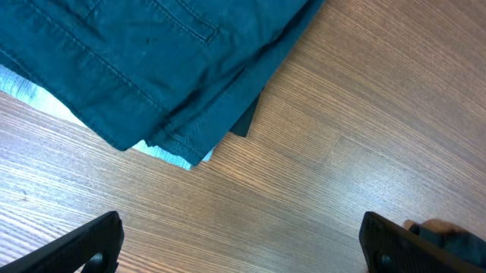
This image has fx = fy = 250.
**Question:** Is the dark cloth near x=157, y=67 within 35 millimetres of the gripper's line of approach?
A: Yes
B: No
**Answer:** B: No

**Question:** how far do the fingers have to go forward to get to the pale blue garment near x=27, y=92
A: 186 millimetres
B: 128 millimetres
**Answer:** B: 128 millimetres

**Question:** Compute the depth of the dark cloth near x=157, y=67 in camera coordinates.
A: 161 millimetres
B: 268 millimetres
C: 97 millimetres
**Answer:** A: 161 millimetres

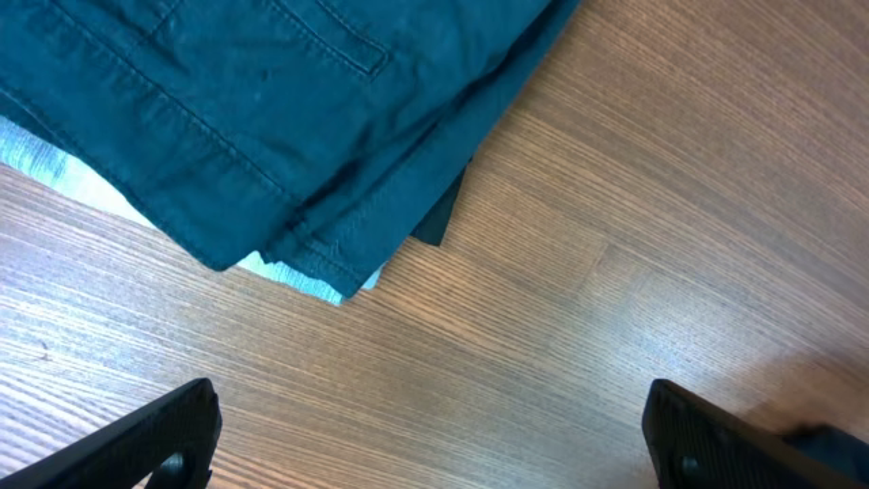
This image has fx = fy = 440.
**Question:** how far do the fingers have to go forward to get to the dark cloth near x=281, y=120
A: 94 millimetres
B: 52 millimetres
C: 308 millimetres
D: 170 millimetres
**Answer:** A: 94 millimetres

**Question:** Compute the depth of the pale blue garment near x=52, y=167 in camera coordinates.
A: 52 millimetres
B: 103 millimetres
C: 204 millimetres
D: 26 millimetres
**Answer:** C: 204 millimetres

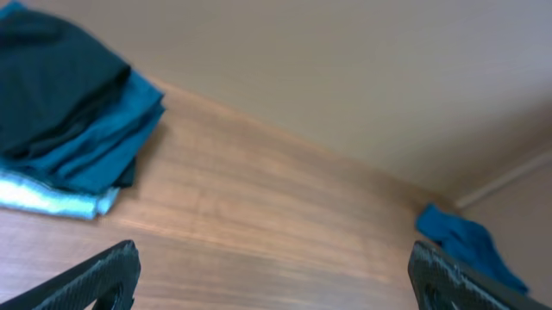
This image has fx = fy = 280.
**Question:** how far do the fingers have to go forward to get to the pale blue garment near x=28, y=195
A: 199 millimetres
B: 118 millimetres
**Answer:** A: 199 millimetres

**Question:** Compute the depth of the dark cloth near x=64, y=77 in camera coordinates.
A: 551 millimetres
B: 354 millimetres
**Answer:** B: 354 millimetres

